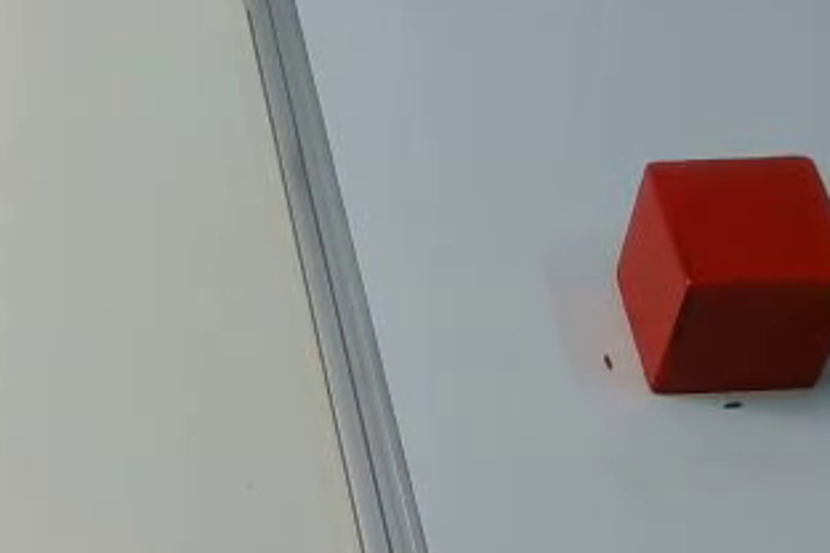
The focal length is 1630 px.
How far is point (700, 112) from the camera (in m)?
0.569
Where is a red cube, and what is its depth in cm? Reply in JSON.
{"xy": [740, 272], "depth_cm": 44.7}
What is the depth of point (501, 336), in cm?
50.1
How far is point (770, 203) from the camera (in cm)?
46.6
